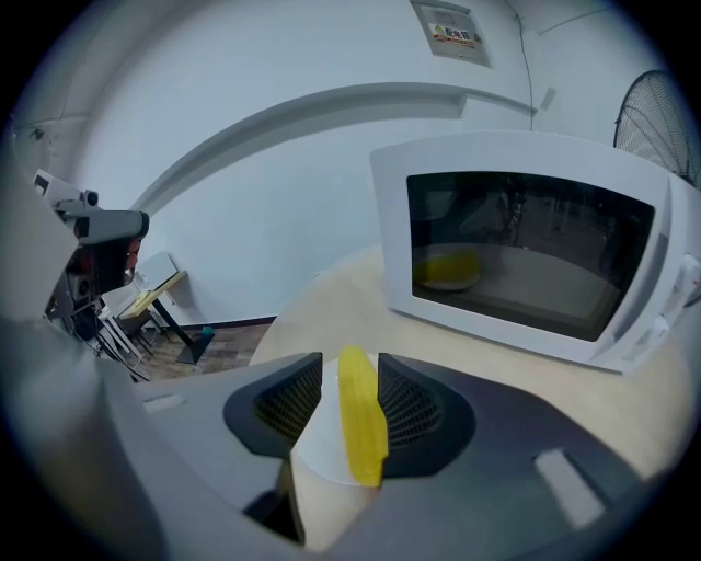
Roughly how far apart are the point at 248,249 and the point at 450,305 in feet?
4.248

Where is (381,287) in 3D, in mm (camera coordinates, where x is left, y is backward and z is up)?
(-69, -371, -29)

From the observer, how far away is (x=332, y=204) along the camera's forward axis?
38.79 inches

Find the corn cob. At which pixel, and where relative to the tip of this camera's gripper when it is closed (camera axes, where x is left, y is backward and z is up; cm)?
(362, 427), offset (-1.7, -1.3, -8.8)

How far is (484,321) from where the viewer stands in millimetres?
180

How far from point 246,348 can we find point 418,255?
1.522 m

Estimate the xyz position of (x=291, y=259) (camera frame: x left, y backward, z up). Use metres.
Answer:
(0.432, -1.156, 0.115)

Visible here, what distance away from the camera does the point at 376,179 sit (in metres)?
0.188

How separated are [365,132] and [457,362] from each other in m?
1.121

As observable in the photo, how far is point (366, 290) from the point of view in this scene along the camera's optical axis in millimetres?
374

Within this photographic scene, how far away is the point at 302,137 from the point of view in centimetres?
78.2

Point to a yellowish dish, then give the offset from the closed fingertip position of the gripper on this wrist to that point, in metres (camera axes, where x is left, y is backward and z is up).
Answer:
(448, 268), offset (-0.127, -0.081, 0.060)

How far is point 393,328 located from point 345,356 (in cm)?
10.2

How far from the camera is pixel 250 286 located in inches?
49.68

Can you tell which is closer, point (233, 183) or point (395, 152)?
point (395, 152)

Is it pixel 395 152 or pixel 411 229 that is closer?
pixel 395 152

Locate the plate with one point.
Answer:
(314,439)

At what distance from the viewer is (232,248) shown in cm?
109.2

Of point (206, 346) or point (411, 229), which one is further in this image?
point (206, 346)

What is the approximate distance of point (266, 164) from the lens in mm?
842
